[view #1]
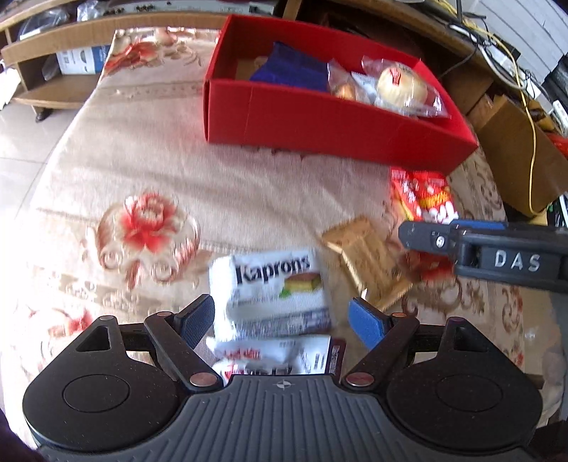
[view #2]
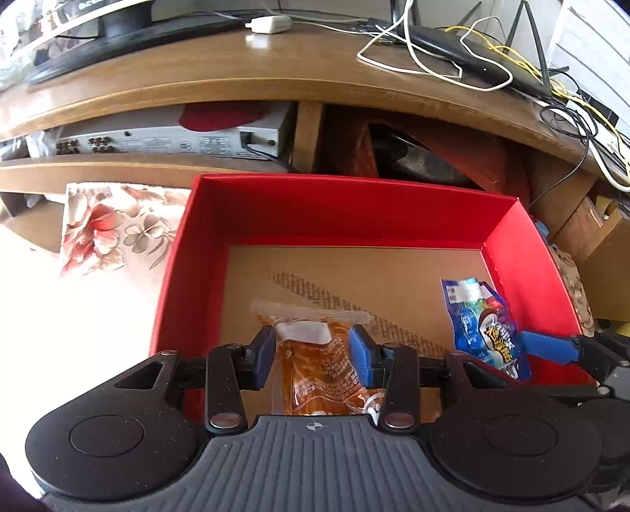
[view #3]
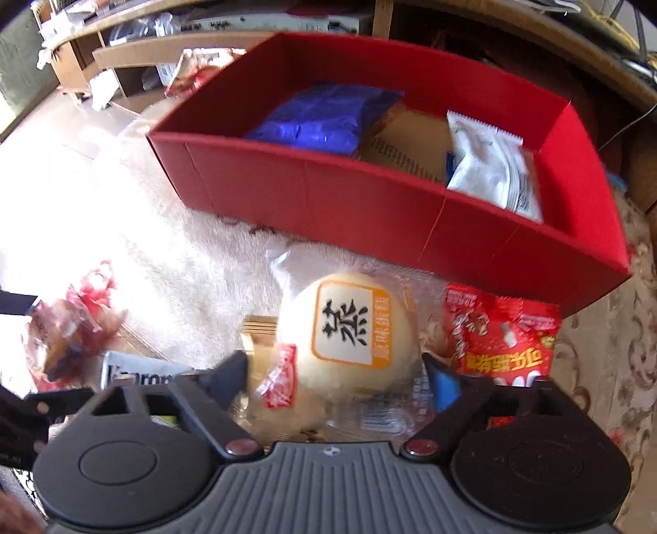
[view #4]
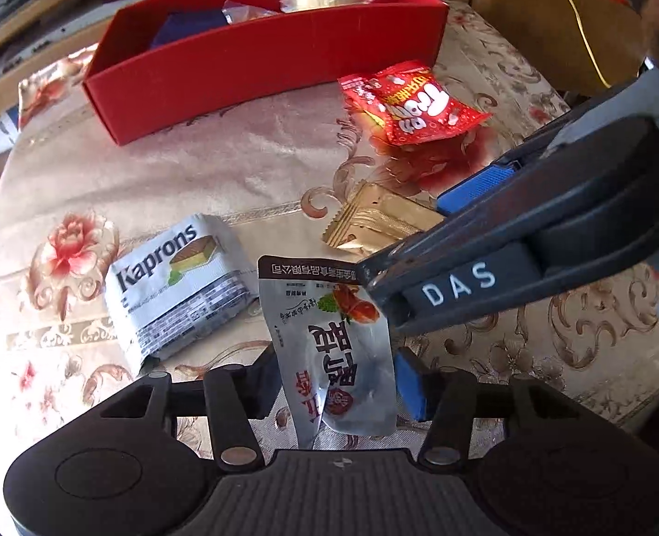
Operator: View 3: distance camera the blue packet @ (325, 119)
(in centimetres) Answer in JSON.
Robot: {"value_cm": 16.2}
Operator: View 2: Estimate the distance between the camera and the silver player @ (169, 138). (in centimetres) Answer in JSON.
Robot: {"value_cm": 25.3}
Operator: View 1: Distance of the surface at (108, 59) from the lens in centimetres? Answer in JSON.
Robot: {"value_cm": 26.8}
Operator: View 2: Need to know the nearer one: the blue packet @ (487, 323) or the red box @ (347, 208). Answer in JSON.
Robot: {"value": "blue packet"}
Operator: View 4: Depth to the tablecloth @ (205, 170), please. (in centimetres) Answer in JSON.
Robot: {"value_cm": 21.2}
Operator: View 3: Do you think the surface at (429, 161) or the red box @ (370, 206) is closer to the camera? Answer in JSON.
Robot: {"value": "red box @ (370, 206)"}
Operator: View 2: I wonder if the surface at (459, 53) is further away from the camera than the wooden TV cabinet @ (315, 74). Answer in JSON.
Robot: {"value": true}
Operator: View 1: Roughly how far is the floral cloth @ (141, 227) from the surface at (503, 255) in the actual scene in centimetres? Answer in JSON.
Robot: {"value_cm": 21.7}
